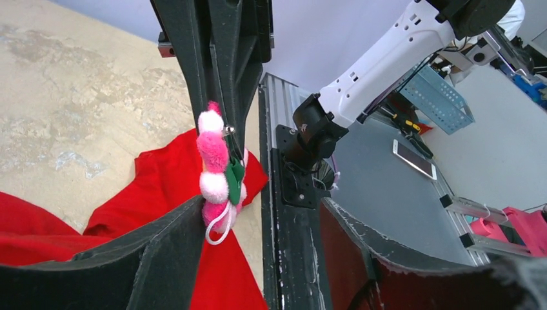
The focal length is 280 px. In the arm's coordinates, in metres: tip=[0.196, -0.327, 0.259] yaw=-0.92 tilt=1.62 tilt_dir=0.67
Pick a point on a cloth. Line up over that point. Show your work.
Cloth: at (39, 239)
Going straight down, the gripper lands: below the image
Offset right in the image ≈ -0.135 m
Offset up in the image ≈ 0.027 m
Image right, in the arm's axes = (cos(yaw), sin(yaw)) = (cos(-0.92), sin(-0.92)) = (0.606, -0.796)
Image up, in the arm's axes = (-sin(yaw), cos(yaw)) = (0.796, 0.606)
Move = offset right × image right + offset up × image up = -0.135 × (0.606, -0.796) + 0.027 × (0.796, 0.606) = (-0.060, 0.124) m
New position = tip + move = (0.196, -0.327) + (-0.060, 0.124) = (0.136, -0.203) m
Distance to move = √((-0.060)² + 0.124²) = 0.138 m
Lined up already (within 0.02 m)? 0.138 ≥ 0.02, so no
